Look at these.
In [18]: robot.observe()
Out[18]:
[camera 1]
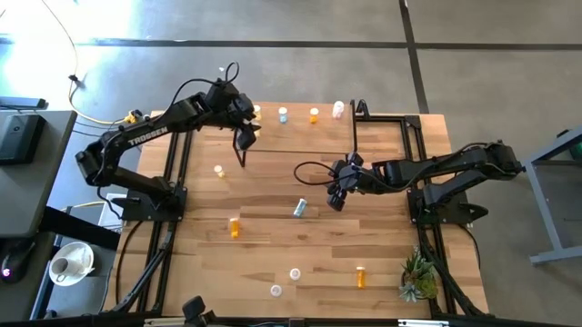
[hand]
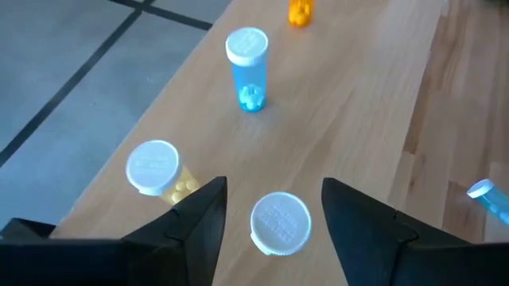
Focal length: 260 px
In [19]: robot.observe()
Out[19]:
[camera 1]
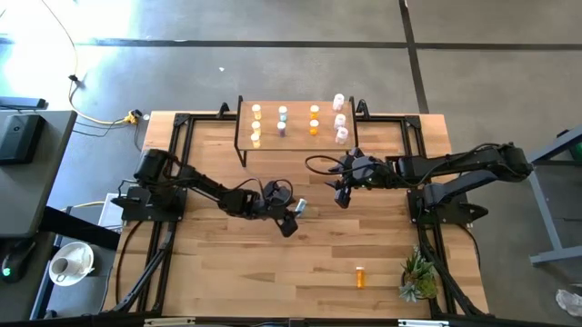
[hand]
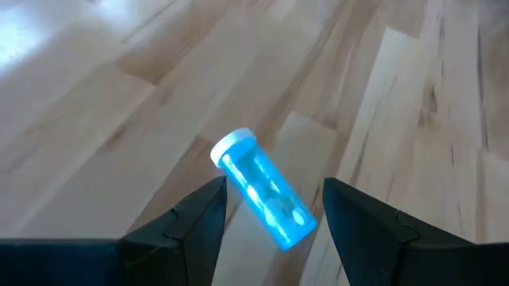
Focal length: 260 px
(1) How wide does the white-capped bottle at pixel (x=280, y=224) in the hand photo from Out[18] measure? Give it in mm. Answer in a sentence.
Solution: Edge to edge, the white-capped bottle at pixel (x=280, y=224) in the hand photo from Out[18] spans 27 mm.
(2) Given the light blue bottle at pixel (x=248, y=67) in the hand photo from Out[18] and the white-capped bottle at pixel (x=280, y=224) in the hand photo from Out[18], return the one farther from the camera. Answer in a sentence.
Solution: Of the pair the light blue bottle at pixel (x=248, y=67) in the hand photo from Out[18] and the white-capped bottle at pixel (x=280, y=224) in the hand photo from Out[18], the one farther out is the light blue bottle.
